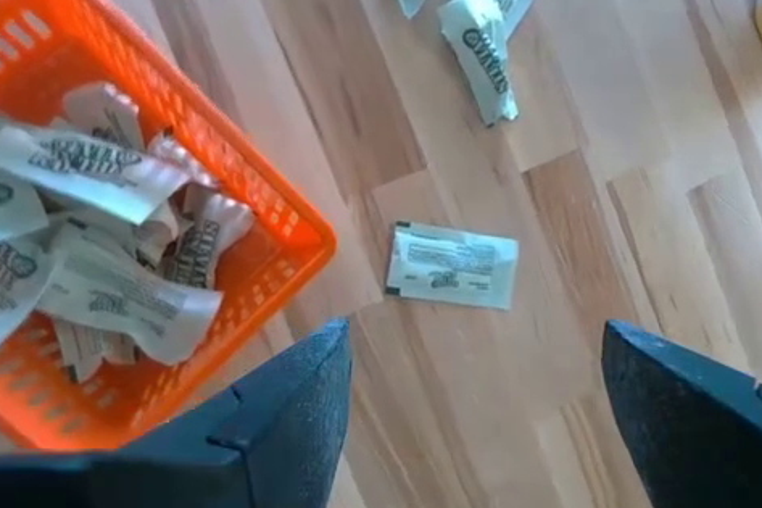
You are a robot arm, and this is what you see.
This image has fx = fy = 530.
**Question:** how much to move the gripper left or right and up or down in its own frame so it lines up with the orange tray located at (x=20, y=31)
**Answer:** Left 16.7 centimetres, up 6.4 centimetres.

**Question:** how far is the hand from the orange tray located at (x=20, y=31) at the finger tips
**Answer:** Around 21.3 centimetres.

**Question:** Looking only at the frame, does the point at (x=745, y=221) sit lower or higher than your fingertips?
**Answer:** Higher.

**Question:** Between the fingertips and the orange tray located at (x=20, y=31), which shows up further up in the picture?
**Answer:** The orange tray located at (x=20, y=31).

